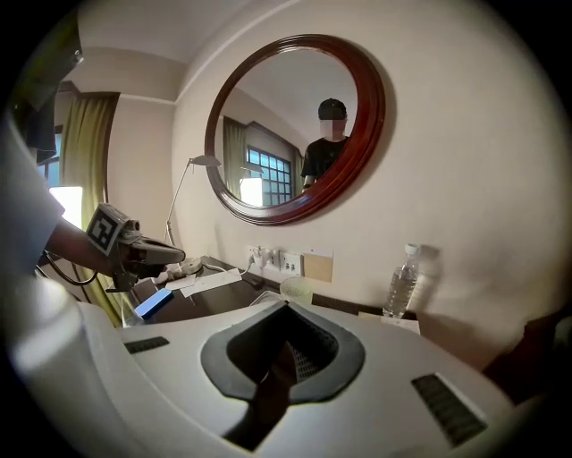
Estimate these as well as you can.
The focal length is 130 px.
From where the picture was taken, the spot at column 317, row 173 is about 35.6 centimetres away.
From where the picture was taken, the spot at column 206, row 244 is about 82.7 centimetres away.
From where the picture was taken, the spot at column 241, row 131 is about 47.5 centimetres away.
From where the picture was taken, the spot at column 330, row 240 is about 39.2 centimetres away.
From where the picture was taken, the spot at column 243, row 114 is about 45.1 centimetres away.
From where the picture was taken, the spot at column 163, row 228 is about 98.6 centimetres away.
